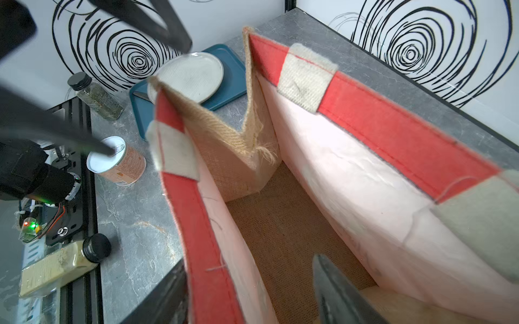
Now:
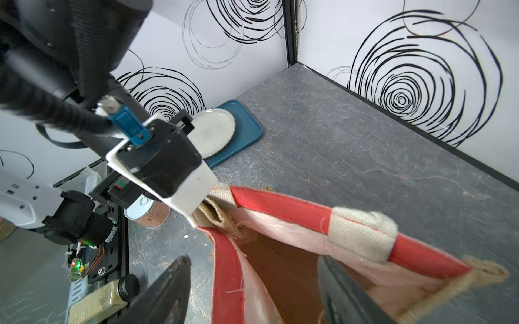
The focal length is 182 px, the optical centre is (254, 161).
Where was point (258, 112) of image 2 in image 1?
hidden
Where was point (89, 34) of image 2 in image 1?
moved
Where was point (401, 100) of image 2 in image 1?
[410, 55]
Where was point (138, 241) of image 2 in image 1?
[107, 199]
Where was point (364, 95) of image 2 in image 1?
[369, 49]
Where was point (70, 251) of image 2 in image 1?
[21, 210]
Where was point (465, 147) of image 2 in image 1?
[469, 107]
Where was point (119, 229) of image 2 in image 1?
[83, 185]
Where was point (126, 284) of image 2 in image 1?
[93, 245]
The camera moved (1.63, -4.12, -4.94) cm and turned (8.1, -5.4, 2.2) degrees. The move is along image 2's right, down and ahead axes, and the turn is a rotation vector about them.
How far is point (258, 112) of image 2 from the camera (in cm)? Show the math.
In image 1: hidden, so can't triangulate
Depth by eye ≈ 59.2 cm
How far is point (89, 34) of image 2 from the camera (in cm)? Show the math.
In image 1: it moved, so can't triangulate
Depth by eye ≈ 10.5 cm
